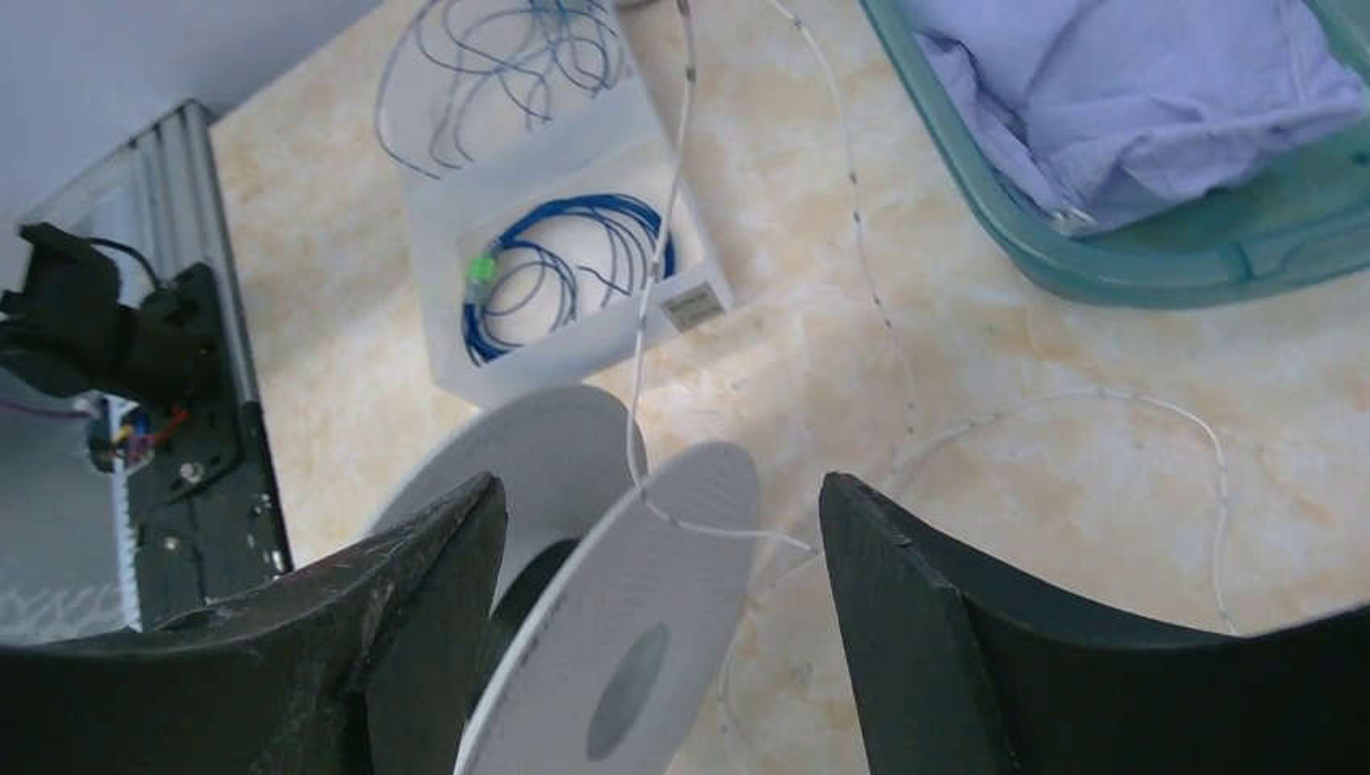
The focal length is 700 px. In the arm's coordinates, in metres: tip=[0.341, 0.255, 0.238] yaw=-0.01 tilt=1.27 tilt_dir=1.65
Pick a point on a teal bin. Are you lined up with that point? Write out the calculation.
Teal bin: pixel (1267, 238)
Going straight down, the gripper lands at: (800, 596)
Gap right in the picture ≈ 0.193 m
Gap up in the picture ≈ 0.113 m
Picture right, in the arm's axes = (cos(yaw), sin(yaw)) = (cos(-0.01), sin(-0.01)) = (1.000, -0.010)
Picture up, in the arm's axes = (-sin(yaw), cos(yaw)) = (0.010, 1.000)
Move = gap right × picture right + gap up × picture up = 0.193 × (1.000, -0.010) + 0.113 × (0.010, 1.000) = (0.194, 0.111) m
Target = tip + move = (0.341, 0.255) + (0.194, 0.111) = (0.535, 0.366) m
Length of the move = √(0.194² + 0.111²) = 0.224 m
Lined up (within 0.02 m)? 0.224 ≥ 0.02, so no
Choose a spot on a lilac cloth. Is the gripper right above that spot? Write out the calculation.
Lilac cloth: pixel (1134, 100)
Going straight down, the gripper lands at: (800, 596)
Gap right in the picture ≈ 0.171 m
Gap up in the picture ≈ 0.200 m
Picture right, in the arm's axes = (cos(yaw), sin(yaw)) = (cos(-0.01), sin(-0.01)) = (1.000, -0.010)
Picture up, in the arm's axes = (-sin(yaw), cos(yaw)) = (0.010, 1.000)
Move = gap right × picture right + gap up × picture up = 0.171 × (1.000, -0.010) + 0.200 × (0.010, 1.000) = (0.173, 0.198) m
Target = tip + move = (0.341, 0.255) + (0.173, 0.198) = (0.514, 0.453) m
Length of the move = √(0.173² + 0.198²) = 0.263 m
Lined up (within 0.02 m)? 0.263 ≥ 0.02, so no
